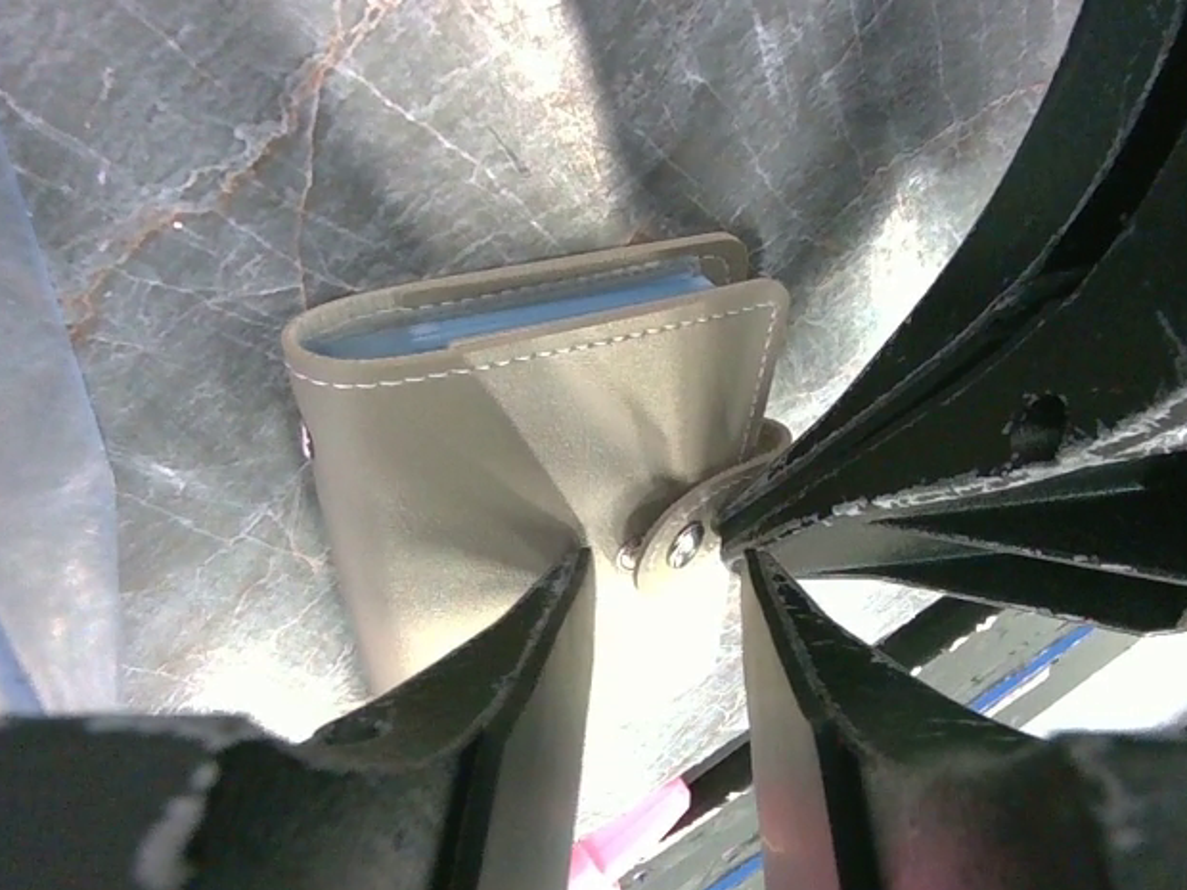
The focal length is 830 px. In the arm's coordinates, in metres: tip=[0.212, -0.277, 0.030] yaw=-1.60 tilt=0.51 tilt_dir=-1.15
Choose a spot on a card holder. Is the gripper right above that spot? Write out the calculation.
Card holder: at (531, 397)
Where the gripper would land: (652, 545)
Gap right in the picture ≈ -0.019 m
Gap up in the picture ≈ 0.036 m
Picture right, in the arm's axes = (cos(yaw), sin(yaw)) = (cos(-1.60), sin(-1.60)) = (-0.029, -1.000)
Picture up, in the arm's axes = (-sin(yaw), cos(yaw)) = (1.000, -0.029)
Move = gap right × picture right + gap up × picture up = -0.019 × (-0.029, -1.000) + 0.036 × (1.000, -0.029) = (0.037, 0.018) m
Goal = tip + move = (0.212, -0.277) + (0.037, 0.018) = (0.249, -0.259) m
Length of the move = √(0.037² + 0.018²) = 0.041 m
Lined up (within 0.02 m)? 0.041 ≥ 0.02, so no
